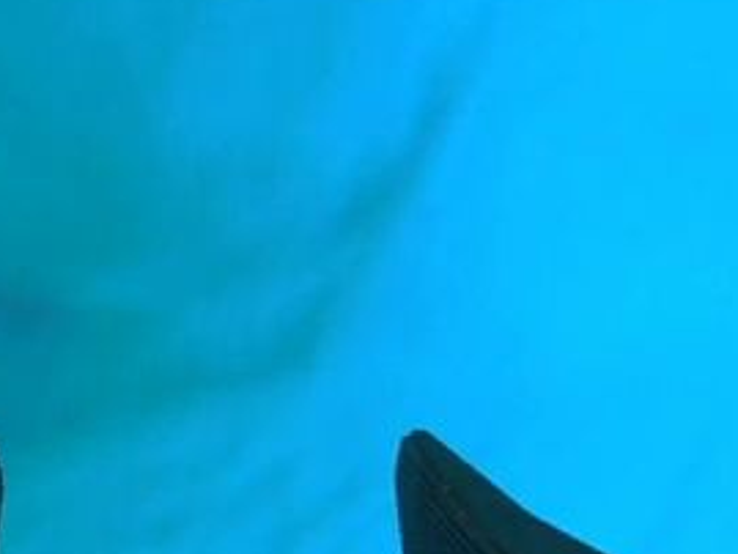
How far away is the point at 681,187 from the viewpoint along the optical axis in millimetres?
225

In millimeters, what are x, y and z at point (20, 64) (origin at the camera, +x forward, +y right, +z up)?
(161, -54, 33)

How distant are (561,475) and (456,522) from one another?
138 millimetres

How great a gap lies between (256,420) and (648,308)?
3.45 inches

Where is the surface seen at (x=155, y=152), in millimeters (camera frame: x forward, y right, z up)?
(175, -35, 20)

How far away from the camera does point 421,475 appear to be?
0.418ft

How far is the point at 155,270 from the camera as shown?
182mm

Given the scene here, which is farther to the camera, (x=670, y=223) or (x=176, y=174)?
(x=670, y=223)

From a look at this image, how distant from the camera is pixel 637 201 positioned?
0.728 feet

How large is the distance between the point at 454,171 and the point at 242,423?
6.1cm

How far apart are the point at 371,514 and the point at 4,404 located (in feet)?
0.266

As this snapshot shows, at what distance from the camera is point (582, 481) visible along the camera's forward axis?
0.798 feet

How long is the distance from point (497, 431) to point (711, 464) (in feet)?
0.204

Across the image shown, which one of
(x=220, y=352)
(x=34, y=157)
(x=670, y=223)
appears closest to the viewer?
(x=34, y=157)

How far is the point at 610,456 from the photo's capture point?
0.244 meters

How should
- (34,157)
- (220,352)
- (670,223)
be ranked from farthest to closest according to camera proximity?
1. (670,223)
2. (220,352)
3. (34,157)

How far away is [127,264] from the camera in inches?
7.07

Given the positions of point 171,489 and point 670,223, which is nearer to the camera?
point 171,489

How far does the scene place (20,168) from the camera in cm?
16.6

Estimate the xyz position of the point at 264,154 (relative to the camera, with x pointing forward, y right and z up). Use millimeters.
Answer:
(184, -18, 21)

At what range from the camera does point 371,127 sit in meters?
0.191

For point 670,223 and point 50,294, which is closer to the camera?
point 50,294

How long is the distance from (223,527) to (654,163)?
4.36 inches
